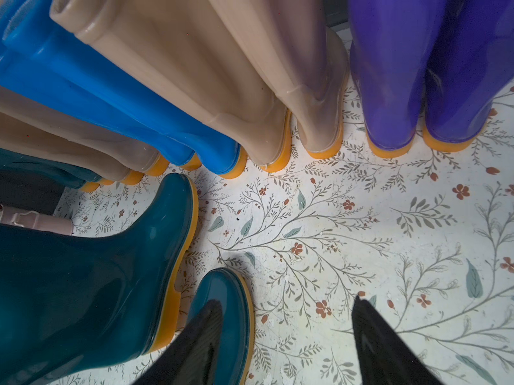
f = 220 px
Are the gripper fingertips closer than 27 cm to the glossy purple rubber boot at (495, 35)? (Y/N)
Y
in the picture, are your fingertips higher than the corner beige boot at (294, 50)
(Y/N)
N
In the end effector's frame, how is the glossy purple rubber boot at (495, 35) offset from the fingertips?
13.4 cm to the right, 10.9 cm up, 10.8 cm forward
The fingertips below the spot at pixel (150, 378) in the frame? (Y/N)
N
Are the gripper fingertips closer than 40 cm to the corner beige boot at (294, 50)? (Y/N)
Y
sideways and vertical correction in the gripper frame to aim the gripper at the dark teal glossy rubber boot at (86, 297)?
21.1 cm to the left, 10.6 cm down
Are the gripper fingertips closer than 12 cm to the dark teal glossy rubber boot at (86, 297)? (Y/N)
N
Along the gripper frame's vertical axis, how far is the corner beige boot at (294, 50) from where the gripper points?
10.3 cm up
